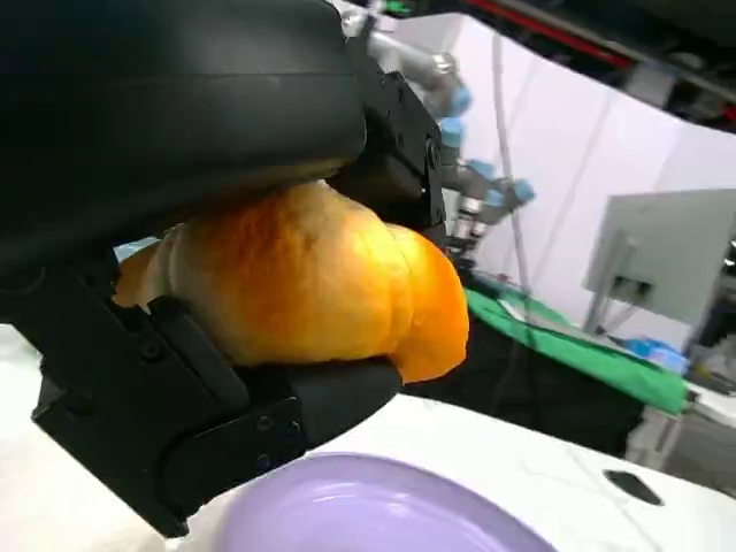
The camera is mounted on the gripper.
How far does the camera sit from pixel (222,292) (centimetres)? Estimated at 9.0 cm.
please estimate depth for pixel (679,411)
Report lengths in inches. Close to 31.5 in.
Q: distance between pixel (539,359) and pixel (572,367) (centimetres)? ~6.0 cm
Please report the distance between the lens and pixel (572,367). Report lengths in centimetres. 82.6 cm from the camera.
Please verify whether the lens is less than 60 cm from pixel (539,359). no
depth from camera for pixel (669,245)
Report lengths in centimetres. I'd say 123.2 cm.
